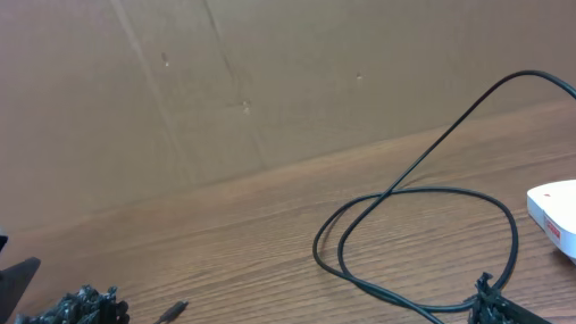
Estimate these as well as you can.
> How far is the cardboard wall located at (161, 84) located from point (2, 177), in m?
Around 0.416 metres.
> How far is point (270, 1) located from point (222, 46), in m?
Around 0.102 metres.
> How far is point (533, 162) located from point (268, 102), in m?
Around 0.386 metres.
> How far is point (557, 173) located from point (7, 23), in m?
Around 0.827 metres.
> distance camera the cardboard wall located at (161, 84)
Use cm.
I'd say 62.7 centimetres.
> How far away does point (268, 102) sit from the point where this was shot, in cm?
Depth: 61.6 centimetres.
